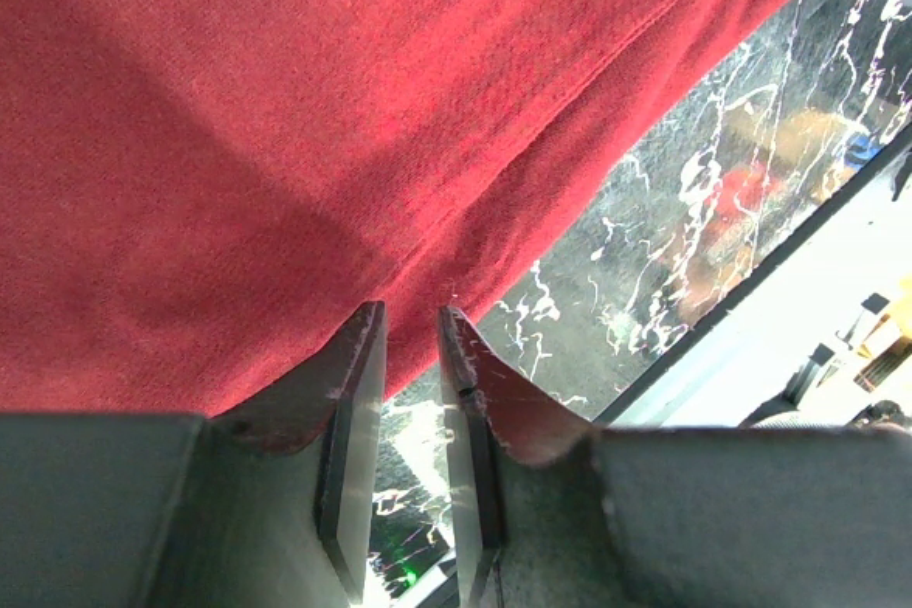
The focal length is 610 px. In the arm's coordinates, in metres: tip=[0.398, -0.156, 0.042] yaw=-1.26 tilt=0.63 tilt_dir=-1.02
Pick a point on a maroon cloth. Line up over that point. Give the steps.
Maroon cloth: pixel (241, 103)
Spot straight below the gripper: (374, 280)
Error right in the picture ≈ -0.025 m
Error up in the picture ≈ 0.057 m
Picture right, in the arm's axes = (cos(yaw), sin(yaw)) = (cos(-1.26), sin(-1.26)) = (0.306, -0.952)
Picture up, in the arm's axes = (-sin(yaw), cos(yaw)) = (0.952, 0.306)
Move = error right * picture right + error up * picture up = -0.025 * (0.306, -0.952) + 0.057 * (0.952, 0.306) = (0.047, 0.041) m
Goal = tip + move = (0.398, -0.156) + (0.047, 0.041) = (0.445, -0.115) m
Distance to move = sqrt(0.047^2 + 0.041^2) = 0.062 m
Lined up already (within 0.02 m)? 0.062 >= 0.02, so no
